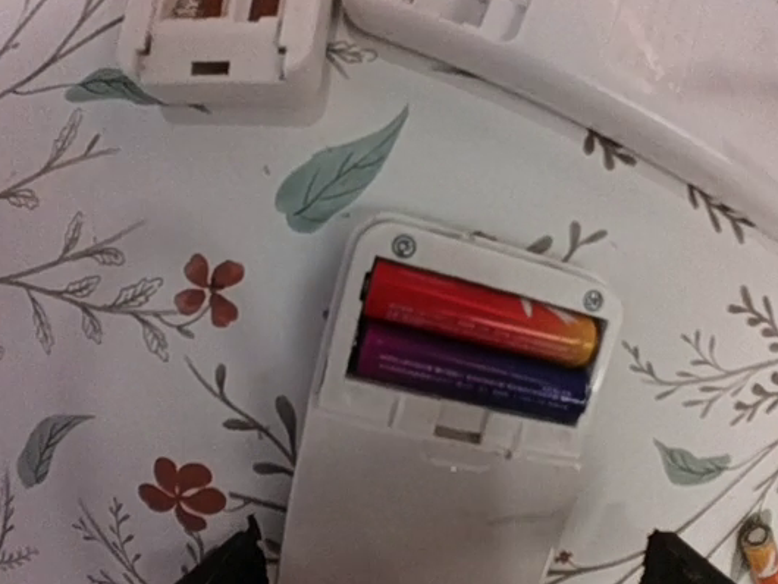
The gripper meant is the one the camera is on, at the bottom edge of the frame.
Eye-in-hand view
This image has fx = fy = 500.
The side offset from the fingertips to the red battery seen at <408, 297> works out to 8 mm left.
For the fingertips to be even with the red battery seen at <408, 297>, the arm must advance 14 mm.
